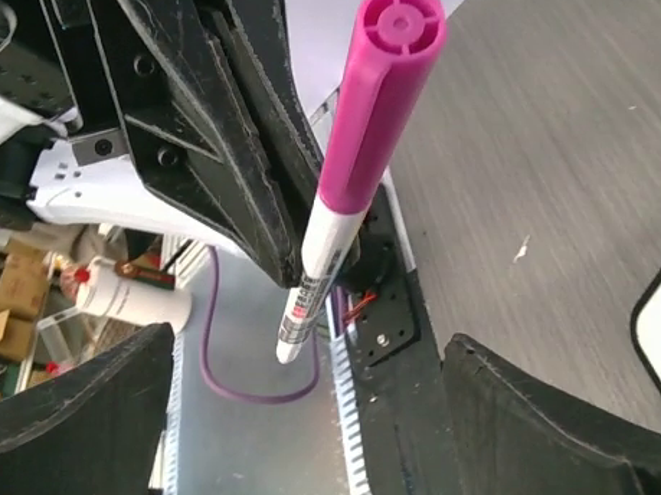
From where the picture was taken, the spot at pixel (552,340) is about 39.2 cm away.
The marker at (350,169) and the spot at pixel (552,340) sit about 34.1 cm from each other.
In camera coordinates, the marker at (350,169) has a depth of 9.6 cm.
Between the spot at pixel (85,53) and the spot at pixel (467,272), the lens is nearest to the spot at pixel (85,53).
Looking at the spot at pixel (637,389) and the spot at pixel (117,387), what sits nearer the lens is the spot at pixel (117,387).
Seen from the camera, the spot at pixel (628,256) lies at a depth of 37.0 cm.
